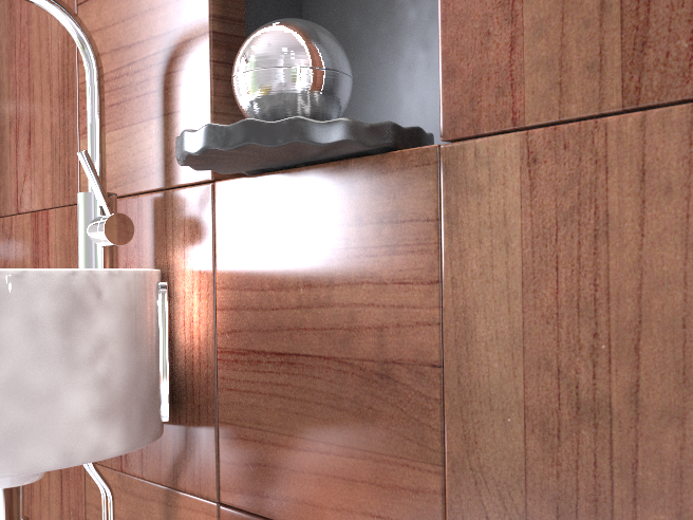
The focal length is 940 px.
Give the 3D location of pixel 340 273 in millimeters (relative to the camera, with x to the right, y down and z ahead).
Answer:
(-5, 11, 774)

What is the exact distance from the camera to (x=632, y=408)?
56 centimetres

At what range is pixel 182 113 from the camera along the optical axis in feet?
3.21

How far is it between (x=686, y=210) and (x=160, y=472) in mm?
680

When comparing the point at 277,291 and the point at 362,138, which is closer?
the point at 362,138

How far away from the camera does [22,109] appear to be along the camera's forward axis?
133 cm

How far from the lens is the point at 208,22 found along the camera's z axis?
94 cm

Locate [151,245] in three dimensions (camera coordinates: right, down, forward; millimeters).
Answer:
(-212, -15, 1030)

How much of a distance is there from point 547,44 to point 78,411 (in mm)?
485

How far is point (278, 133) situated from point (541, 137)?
20 centimetres

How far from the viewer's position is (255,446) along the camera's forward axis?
874 mm

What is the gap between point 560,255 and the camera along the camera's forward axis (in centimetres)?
60

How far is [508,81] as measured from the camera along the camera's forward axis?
632 millimetres

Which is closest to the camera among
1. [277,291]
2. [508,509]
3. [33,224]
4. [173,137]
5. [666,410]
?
[666,410]

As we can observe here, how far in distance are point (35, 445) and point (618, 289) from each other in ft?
1.59

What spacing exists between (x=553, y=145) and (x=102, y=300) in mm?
424

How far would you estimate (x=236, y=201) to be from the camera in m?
0.90

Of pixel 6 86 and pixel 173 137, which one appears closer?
pixel 173 137

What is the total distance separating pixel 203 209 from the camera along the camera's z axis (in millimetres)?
945

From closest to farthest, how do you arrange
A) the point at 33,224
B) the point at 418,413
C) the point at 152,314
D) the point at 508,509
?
the point at 508,509, the point at 418,413, the point at 152,314, the point at 33,224

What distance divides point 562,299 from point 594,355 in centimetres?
4

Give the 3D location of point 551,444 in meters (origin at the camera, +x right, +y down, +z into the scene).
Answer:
(0.13, 0.12, 0.60)

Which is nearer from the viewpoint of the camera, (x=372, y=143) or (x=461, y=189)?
(x=461, y=189)
